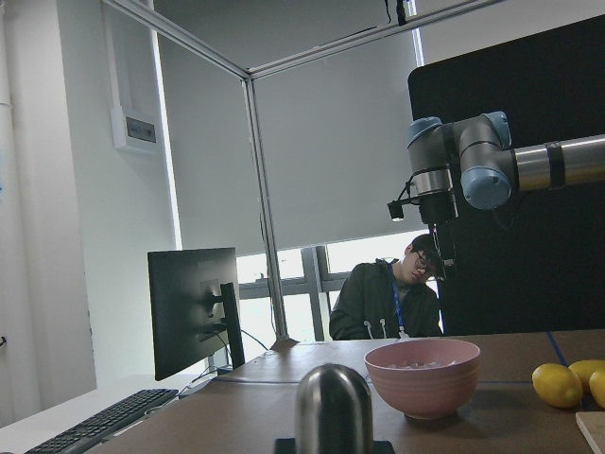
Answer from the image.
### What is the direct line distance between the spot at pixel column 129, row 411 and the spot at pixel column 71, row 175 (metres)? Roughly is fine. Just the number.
1.6

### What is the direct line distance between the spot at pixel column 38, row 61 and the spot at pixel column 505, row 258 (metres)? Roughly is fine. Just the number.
2.8

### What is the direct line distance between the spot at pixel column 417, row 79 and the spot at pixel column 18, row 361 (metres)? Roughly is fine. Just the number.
2.6

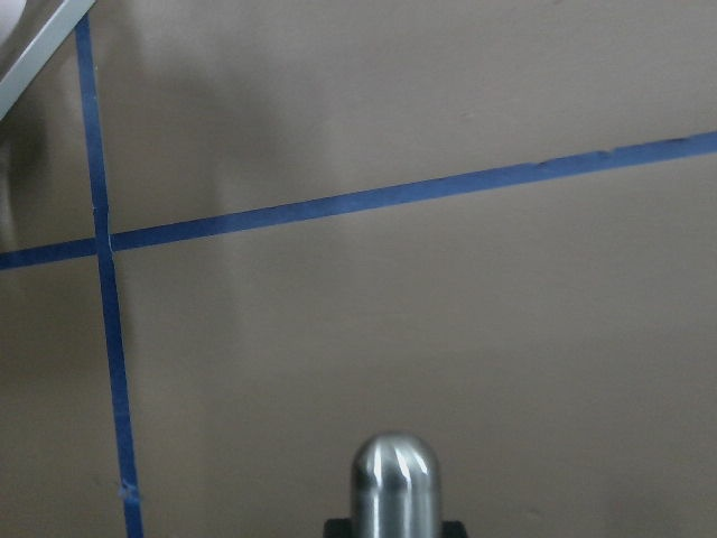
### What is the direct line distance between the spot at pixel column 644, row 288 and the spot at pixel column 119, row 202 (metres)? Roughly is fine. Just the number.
0.3

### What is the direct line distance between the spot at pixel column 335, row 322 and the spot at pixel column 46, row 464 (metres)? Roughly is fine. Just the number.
0.2

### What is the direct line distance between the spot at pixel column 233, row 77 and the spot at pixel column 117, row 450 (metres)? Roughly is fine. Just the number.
0.2

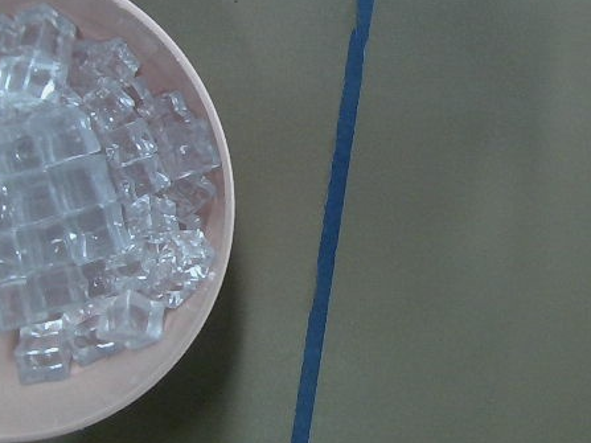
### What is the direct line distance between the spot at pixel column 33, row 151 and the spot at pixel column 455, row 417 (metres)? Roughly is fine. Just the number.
0.3

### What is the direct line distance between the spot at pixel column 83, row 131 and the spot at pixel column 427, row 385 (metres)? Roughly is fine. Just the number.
0.2

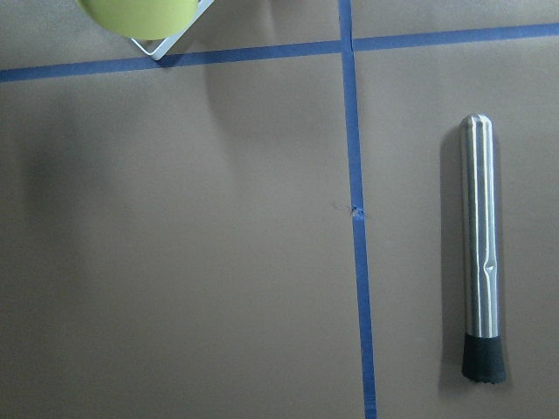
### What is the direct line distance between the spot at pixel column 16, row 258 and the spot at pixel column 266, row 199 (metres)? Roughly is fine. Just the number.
0.2

